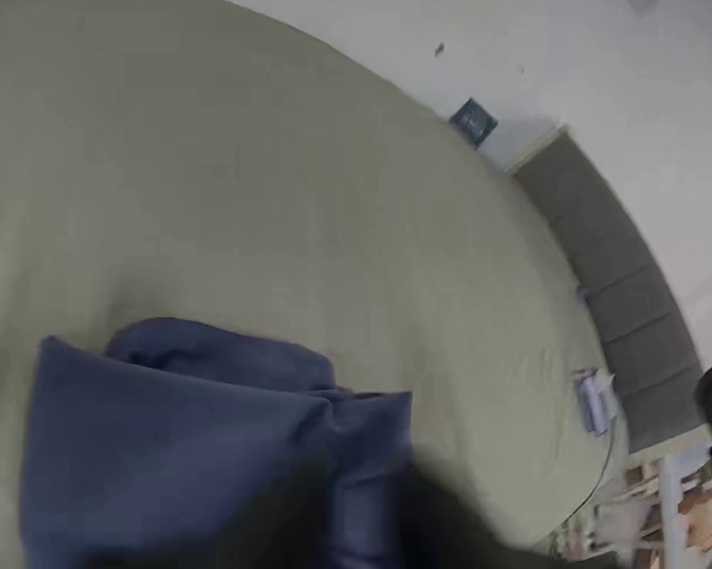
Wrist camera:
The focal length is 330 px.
Measured in 3D, the distance from pixel (x=305, y=109) to pixel (x=451, y=223) is 0.290 meters.
distance from pixel (x=181, y=150) to pixel (x=569, y=216) is roughly 1.127 meters
Going straight from pixel (x=551, y=221) to pixel (x=540, y=174) covers 0.218 meters.
The estimated depth of pixel (x=551, y=221) from the camera is 1.003 meters.
The distance from the camera to pixel (x=238, y=412) is 0.147 meters.
The distance from the camera to pixel (x=540, y=174) comes out to 1.084 meters.
The z-distance from the camera to pixel (x=305, y=109) is 0.435 meters.
